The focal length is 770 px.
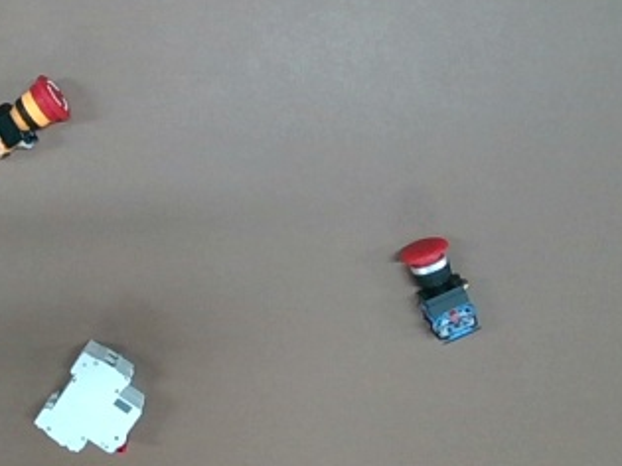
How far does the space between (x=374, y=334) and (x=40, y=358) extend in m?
0.277

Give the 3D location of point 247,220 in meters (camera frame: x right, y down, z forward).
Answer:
(-0.052, -0.010, 0.615)

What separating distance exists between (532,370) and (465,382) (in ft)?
0.183

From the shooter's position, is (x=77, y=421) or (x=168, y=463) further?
(x=168, y=463)

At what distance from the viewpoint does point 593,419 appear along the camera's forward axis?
2.217ft

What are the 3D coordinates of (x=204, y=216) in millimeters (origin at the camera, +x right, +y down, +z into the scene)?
(-87, -14, 611)

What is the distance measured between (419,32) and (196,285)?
0.873ft

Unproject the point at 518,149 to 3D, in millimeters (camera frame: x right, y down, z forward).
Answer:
(161, -67, 632)

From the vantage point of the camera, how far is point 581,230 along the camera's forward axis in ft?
2.127

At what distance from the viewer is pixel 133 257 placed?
0.609 meters

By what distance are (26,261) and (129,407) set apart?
0.145 m

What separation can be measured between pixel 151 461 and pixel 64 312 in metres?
0.147

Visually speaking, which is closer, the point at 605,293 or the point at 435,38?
the point at 435,38

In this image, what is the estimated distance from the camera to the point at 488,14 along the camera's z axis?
0.612 meters

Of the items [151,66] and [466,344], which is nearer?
[151,66]

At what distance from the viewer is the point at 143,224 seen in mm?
606

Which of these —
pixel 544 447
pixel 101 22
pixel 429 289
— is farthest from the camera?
pixel 544 447

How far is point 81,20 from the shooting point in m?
0.575

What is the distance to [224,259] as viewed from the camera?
618 mm

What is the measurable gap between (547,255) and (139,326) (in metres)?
0.337

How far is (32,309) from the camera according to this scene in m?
0.606

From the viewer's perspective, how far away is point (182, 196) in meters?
0.606

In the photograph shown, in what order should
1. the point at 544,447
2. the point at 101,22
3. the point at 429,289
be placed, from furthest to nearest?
the point at 544,447, the point at 429,289, the point at 101,22
